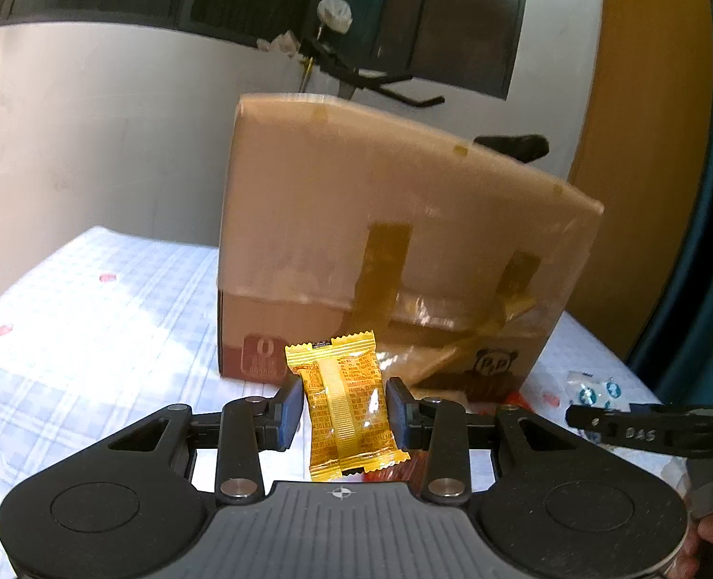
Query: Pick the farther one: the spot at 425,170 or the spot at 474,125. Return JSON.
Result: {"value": "spot at 474,125"}
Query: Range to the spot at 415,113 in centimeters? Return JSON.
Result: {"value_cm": 135.2}
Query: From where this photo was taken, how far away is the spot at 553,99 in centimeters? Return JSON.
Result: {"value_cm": 115.1}
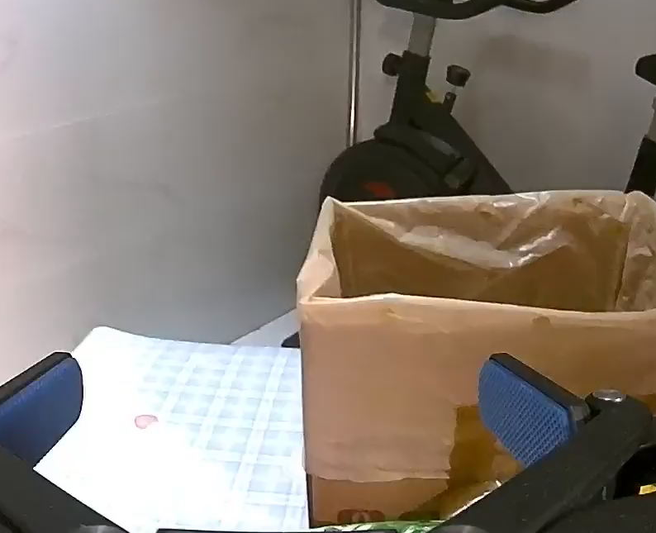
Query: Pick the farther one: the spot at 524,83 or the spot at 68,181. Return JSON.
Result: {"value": "spot at 524,83"}
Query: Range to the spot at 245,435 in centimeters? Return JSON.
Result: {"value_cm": 60.3}
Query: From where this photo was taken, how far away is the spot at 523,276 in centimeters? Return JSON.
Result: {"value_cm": 57.4}
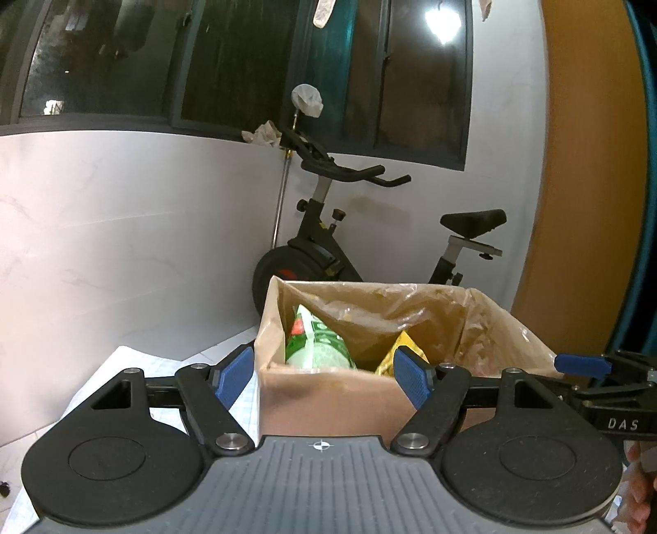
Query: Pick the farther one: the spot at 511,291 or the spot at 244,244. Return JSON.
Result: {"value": "spot at 244,244"}
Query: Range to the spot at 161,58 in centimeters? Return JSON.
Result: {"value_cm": 105.8}
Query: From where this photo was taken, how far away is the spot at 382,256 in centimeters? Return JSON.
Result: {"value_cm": 155.9}
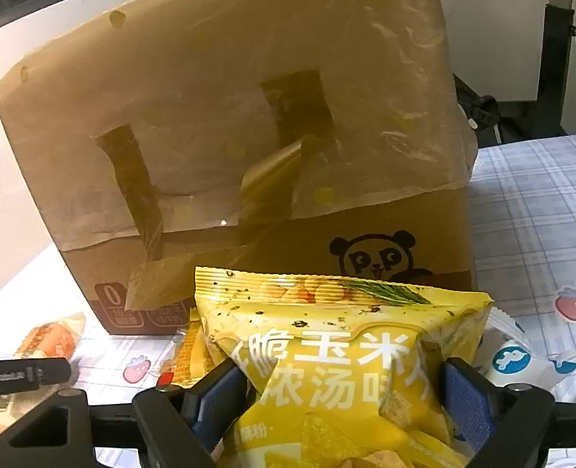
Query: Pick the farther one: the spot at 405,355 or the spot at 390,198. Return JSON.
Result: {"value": "spot at 390,198"}
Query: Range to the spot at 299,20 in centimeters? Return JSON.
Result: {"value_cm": 18.8}
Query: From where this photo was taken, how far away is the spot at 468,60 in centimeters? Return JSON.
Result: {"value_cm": 126.2}
